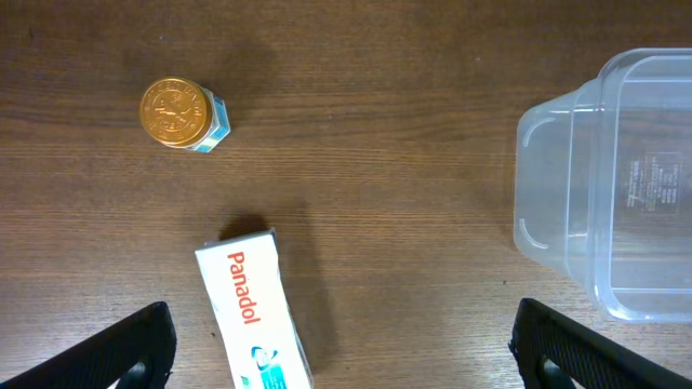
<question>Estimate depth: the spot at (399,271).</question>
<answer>0.264 m</answer>
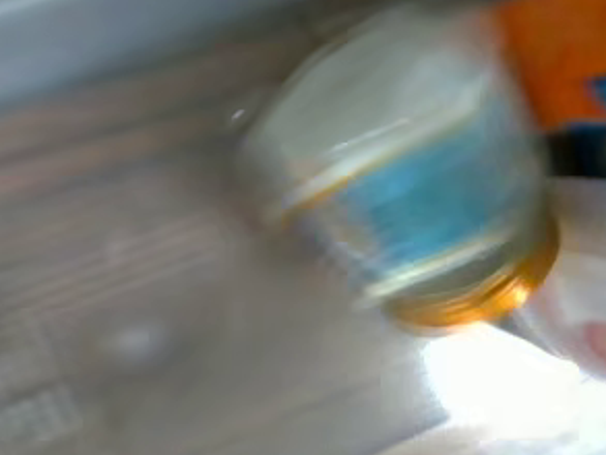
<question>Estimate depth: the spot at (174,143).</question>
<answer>0.151 m</answer>
